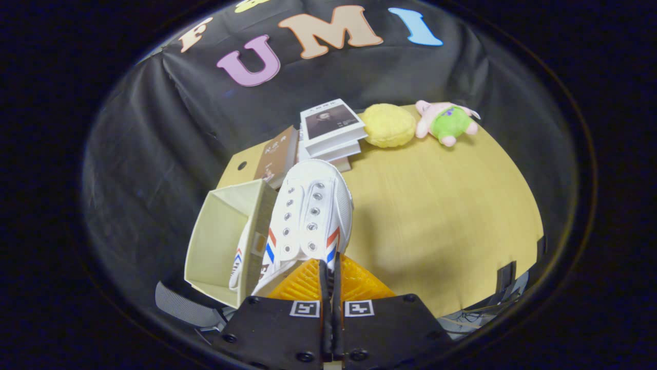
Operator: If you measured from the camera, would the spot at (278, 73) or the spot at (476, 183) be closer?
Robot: the spot at (476, 183)
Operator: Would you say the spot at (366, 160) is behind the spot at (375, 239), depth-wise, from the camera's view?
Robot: yes
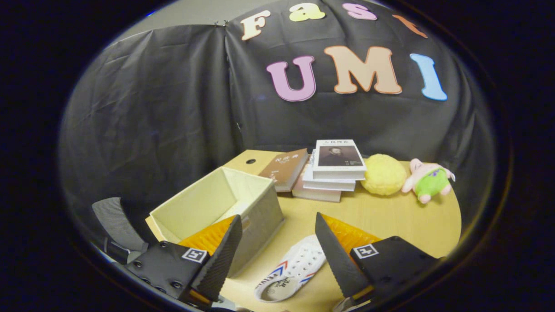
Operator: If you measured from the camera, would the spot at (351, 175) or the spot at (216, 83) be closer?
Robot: the spot at (351, 175)
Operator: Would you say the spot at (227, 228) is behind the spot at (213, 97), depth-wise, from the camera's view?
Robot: no
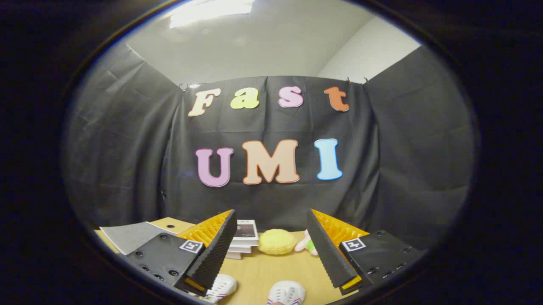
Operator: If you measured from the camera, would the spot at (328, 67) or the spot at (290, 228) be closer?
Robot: the spot at (290, 228)
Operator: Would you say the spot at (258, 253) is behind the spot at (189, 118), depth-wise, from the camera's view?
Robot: no
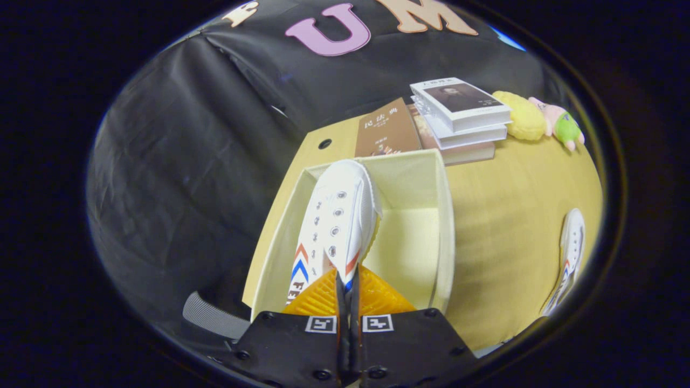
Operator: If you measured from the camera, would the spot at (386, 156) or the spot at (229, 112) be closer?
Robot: the spot at (386, 156)
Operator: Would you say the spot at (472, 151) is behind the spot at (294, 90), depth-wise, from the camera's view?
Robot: no
